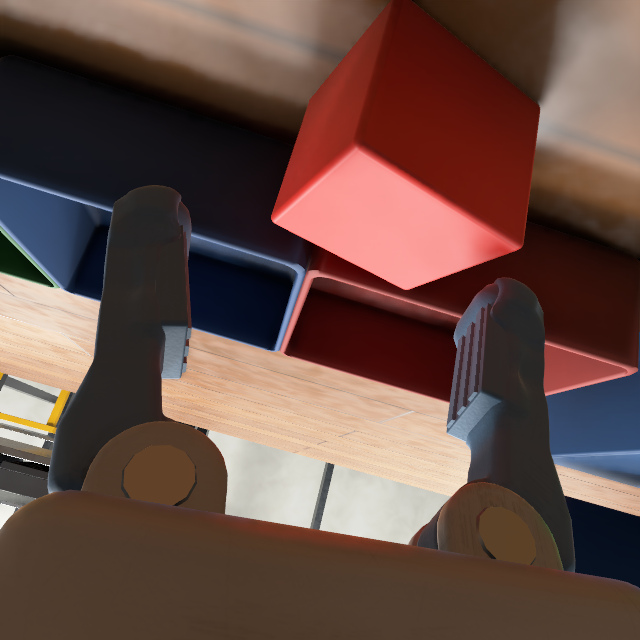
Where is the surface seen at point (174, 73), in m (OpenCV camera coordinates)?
(-0.046, -0.078, 0.153)

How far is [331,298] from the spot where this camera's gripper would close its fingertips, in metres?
0.16

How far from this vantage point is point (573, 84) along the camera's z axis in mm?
122

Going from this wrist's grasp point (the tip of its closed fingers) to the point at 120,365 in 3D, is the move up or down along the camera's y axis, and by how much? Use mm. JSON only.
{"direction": "down", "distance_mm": 20}

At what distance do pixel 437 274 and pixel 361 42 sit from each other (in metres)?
0.06

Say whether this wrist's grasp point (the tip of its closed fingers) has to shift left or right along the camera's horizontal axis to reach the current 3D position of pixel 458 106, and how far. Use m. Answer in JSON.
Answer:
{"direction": "right", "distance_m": 0.029}

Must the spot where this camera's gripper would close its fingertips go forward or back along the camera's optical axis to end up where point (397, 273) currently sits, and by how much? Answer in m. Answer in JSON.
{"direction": "forward", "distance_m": 0.020}

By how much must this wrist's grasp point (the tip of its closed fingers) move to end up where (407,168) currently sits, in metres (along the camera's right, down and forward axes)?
(0.015, -0.019, -0.021)

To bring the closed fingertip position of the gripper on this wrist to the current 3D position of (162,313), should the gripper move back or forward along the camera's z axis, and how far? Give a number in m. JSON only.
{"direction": "back", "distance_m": 0.037}

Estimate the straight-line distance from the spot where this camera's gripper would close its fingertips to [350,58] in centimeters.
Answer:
5.4

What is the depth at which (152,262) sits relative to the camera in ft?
0.31

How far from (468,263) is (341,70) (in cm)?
6.0

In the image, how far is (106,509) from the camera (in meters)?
0.04

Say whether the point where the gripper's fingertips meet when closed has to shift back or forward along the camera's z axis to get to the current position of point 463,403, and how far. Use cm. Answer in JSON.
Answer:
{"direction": "back", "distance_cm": 2.3}

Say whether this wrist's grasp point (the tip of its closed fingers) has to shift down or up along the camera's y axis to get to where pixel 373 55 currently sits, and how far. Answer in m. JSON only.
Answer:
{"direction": "up", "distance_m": 0.046}

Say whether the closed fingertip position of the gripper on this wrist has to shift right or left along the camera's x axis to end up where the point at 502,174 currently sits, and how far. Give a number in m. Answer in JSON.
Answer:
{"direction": "right", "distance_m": 0.040}

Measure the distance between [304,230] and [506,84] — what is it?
0.208ft

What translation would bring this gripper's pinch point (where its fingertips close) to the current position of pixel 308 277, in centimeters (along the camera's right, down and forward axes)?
(-0.7, -0.1, 3.9)

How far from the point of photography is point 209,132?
0.17 m

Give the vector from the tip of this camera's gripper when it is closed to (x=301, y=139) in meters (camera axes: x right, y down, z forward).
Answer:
(-0.009, -0.038, 0.014)
